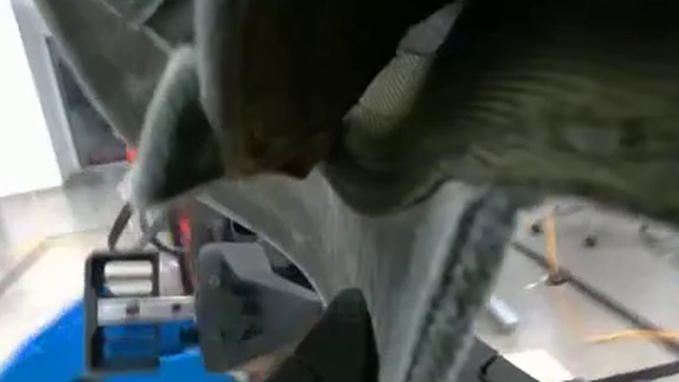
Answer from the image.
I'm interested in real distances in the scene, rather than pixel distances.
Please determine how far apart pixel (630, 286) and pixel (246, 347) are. 2.89 m
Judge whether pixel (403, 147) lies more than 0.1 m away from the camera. nope
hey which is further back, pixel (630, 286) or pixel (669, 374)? pixel (630, 286)
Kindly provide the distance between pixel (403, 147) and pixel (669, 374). 2.39 m
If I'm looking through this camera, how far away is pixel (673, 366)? 2.05 m
